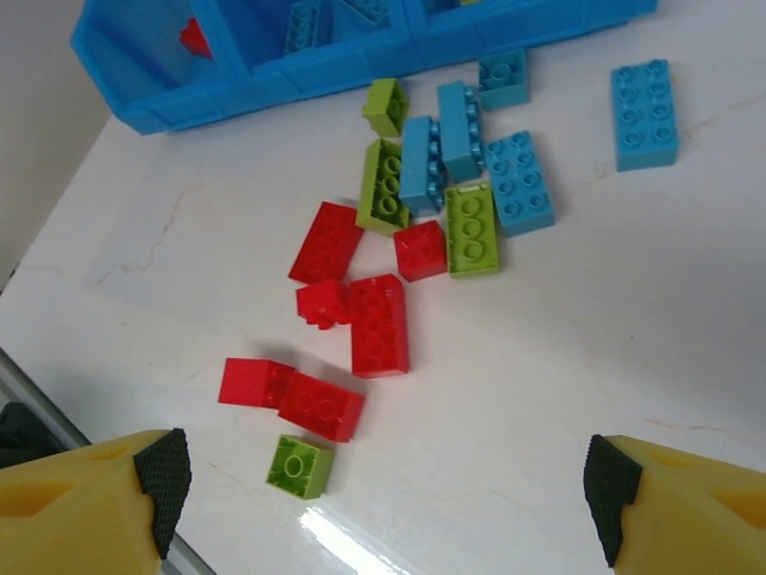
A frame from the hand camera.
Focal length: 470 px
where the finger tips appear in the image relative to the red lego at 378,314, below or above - below
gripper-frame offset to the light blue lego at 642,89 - 0.156 meters right, 0.053 meters up, 0.241 meters forward
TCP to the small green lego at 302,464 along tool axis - 0.143 meters
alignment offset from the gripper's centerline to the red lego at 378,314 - 0.005 meters left, 0.080 meters down
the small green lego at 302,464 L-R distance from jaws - 0.052 meters left
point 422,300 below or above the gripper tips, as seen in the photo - above
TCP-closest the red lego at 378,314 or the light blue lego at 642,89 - the red lego
